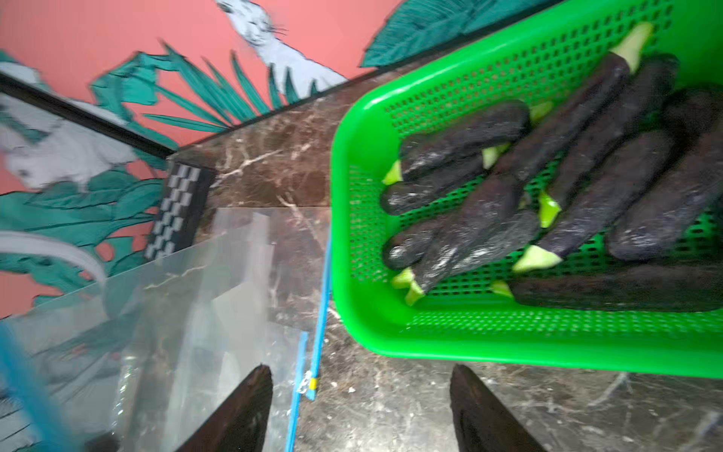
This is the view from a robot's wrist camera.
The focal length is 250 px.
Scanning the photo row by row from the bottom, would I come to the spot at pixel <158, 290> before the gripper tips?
no
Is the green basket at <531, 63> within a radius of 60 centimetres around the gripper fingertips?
yes
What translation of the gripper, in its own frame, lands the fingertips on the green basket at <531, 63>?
16.3 centimetres to the right, 11.5 centimetres up and 22.2 centimetres forward
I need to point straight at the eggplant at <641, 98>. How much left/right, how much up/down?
24.5 centimetres to the right and 8.7 centimetres up
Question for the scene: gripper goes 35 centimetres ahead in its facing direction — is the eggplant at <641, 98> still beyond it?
no
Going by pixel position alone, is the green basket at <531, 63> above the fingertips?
yes
